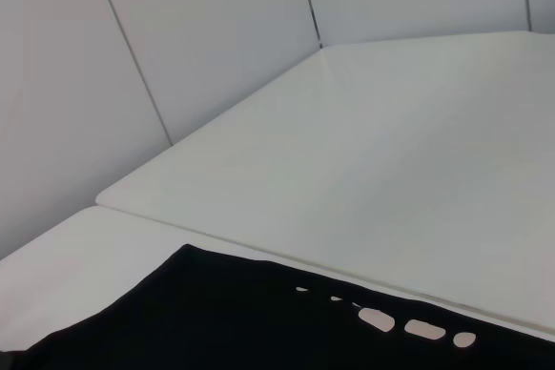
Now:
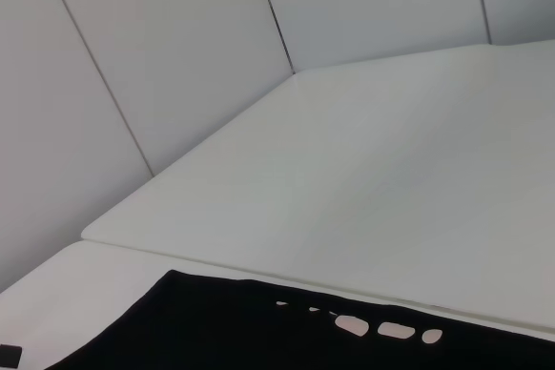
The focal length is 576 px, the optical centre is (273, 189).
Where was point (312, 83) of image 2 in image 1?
[339, 59]
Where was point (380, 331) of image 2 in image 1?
[407, 329]
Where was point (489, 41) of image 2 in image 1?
[529, 28]
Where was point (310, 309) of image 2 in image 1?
[332, 298]
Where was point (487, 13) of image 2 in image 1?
out of view
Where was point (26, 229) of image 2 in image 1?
[39, 190]
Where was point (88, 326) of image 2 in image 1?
[98, 296]
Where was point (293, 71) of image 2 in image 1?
[320, 46]
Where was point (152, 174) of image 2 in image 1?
[170, 143]
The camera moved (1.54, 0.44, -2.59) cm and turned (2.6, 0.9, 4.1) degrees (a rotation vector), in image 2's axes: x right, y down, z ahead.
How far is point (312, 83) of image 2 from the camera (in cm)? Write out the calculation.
In image 1: (339, 59)
Lens distortion: small
With the camera's turn undone = (339, 59) rotated by (-2.6, -0.9, -4.1) degrees = (321, 82)
Parallax in x = 321 - 312 = 9 px, too small to triangulate
Depth ≈ 108.9 cm
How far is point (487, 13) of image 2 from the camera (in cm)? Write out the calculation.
In image 1: out of view, so can't triangulate
Depth ≈ 91.1 cm
